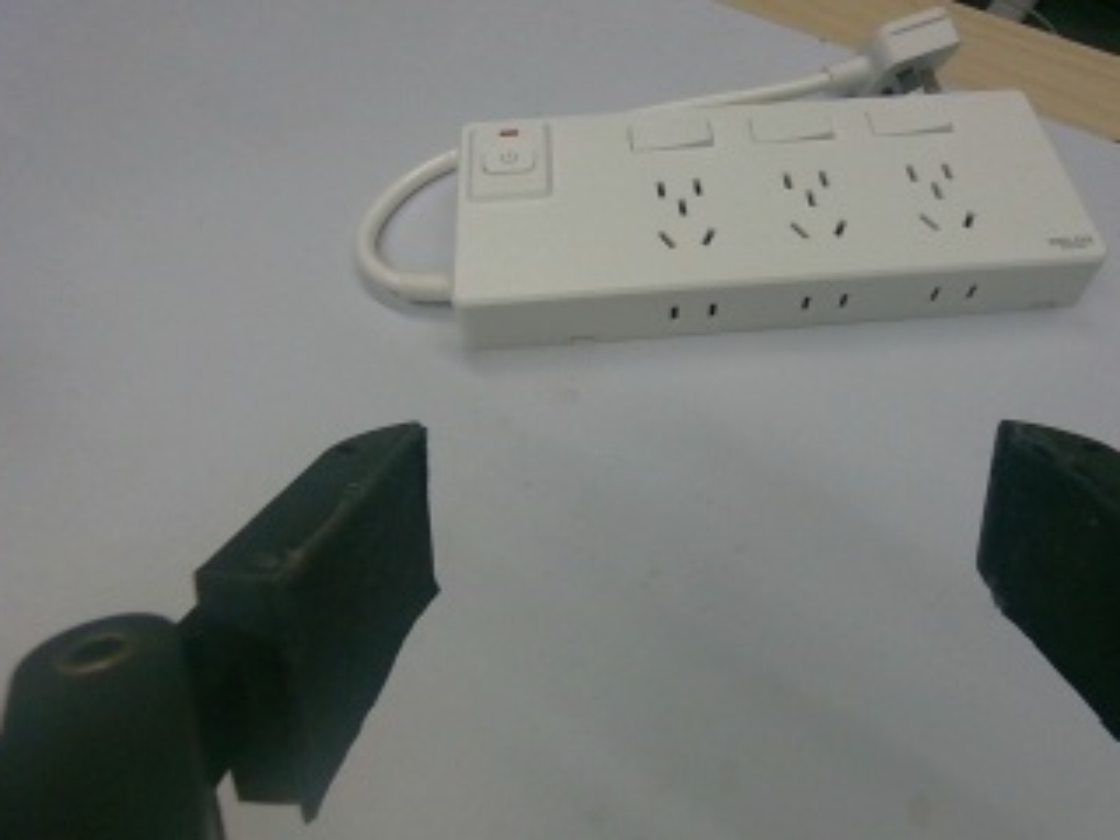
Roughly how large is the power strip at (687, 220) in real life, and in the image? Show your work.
Actual size ≈ 21.1 cm
Edge pixels: (455, 237), (1077, 193)
Size in the image = √((1077 − 455)² + (237 − 193)²) = 624 px
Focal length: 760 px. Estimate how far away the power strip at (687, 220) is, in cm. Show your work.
Depth = focal length × actual size ÷ size in the image = 760 × 21.1 ÷ 624 = 25.7 cm
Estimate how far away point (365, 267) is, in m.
0.266
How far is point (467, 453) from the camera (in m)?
0.236
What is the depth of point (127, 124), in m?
0.319
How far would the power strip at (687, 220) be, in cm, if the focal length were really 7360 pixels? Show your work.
Depth = focal length × actual size ÷ size in the image = 7360 × 21.1 ÷ 624 = 248.9 cm
